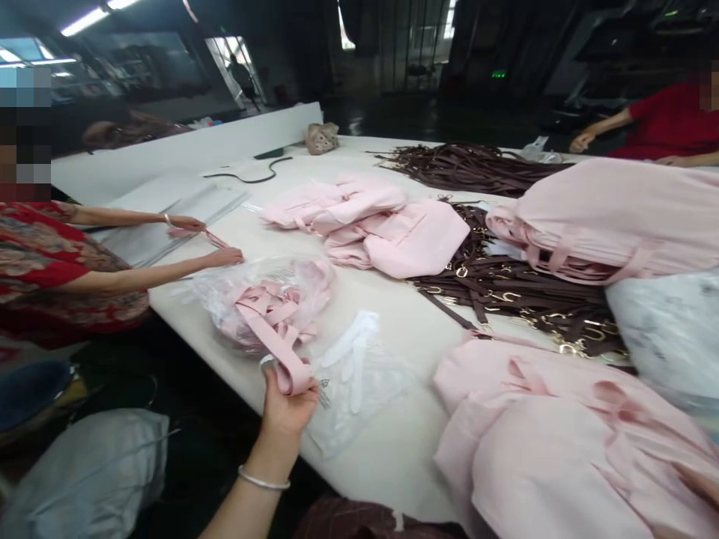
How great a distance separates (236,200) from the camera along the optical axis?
1.06 m

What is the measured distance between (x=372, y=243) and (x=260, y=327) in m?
0.41

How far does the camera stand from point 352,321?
58.6 cm

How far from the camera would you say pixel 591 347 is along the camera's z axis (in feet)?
1.72

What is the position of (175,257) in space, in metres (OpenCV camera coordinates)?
(-0.708, -0.060, 0.850)

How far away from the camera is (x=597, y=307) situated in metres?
0.56

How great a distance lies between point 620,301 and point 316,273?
26.57 inches

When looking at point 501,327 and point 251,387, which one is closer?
point 251,387

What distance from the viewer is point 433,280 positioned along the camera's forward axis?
0.65 meters

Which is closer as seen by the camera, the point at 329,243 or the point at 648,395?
the point at 648,395

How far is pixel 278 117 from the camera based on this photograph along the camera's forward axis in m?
1.39

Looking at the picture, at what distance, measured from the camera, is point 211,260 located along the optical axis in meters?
0.68

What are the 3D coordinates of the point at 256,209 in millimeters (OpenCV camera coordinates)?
(-458, -353, 980)

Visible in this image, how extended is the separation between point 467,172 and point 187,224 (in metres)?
1.19

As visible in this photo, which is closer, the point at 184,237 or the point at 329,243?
the point at 329,243

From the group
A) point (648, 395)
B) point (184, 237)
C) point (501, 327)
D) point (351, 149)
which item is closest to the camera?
point (648, 395)

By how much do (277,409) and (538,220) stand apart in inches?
27.58

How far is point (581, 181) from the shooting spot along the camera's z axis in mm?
482

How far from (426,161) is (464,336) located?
109.1cm

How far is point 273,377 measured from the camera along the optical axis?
1.345 feet

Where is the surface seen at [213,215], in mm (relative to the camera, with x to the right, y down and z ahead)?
(-666, -329, 1006)

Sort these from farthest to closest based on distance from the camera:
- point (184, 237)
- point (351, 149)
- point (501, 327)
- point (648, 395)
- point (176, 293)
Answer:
point (351, 149) > point (184, 237) > point (176, 293) > point (501, 327) > point (648, 395)

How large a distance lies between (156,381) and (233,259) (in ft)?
4.06
